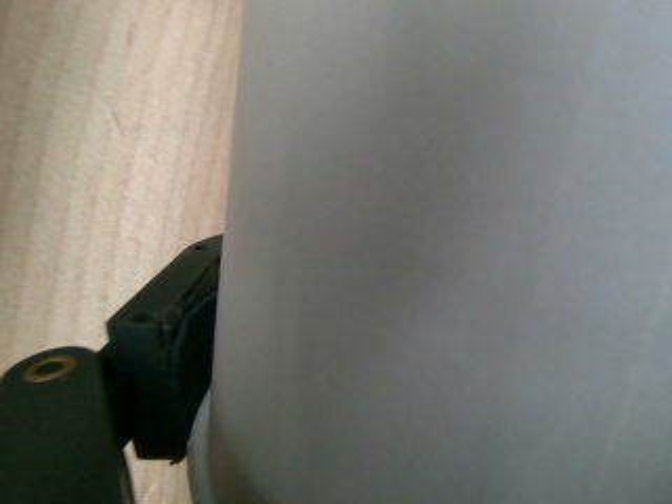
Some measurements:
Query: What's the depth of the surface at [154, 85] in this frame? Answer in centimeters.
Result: Roughly 13.5 cm.
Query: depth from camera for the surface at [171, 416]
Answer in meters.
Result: Roughly 0.063 m.
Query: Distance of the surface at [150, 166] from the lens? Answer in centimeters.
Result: Roughly 13.2 cm.
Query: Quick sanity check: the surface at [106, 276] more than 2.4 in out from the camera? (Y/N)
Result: Y.
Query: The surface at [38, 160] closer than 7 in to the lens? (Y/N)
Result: Y.
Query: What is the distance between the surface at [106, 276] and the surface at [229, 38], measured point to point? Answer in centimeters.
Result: Roughly 7.7 cm.
